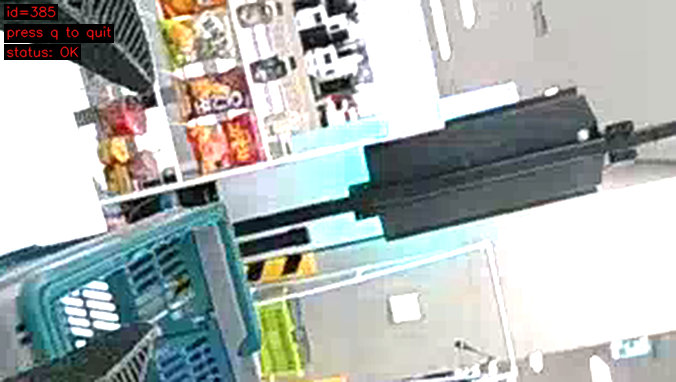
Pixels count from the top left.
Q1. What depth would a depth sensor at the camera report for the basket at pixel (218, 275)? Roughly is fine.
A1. 0.5 meters

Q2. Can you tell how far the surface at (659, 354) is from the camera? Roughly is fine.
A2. 2.9 meters

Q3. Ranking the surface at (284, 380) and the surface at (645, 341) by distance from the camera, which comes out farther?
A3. The surface at (645, 341)

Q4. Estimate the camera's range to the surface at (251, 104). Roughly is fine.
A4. 1.6 meters

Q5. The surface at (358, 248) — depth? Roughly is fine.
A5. 2.3 meters

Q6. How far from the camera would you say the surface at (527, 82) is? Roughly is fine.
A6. 4.4 meters

